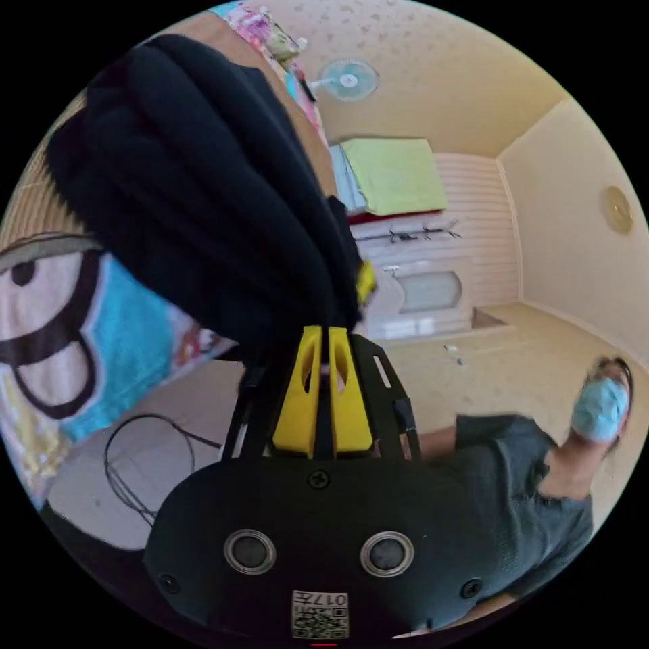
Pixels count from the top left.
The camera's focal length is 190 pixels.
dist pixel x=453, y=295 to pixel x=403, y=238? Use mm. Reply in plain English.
Pixel x=453, y=295 and pixel x=403, y=238 sit about 924 millimeters from each other.

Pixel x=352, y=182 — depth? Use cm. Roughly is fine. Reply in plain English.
The range from the camera to pixel x=352, y=182 is 150 centimeters.

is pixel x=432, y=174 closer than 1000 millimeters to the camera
No.

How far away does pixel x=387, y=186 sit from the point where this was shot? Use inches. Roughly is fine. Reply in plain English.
The camera sees pixel x=387, y=186 at a depth of 59 inches.

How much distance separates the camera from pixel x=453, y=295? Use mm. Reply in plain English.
From the lens, pixel x=453, y=295 is about 2032 millimeters away.

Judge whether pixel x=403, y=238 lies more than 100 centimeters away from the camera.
Yes.

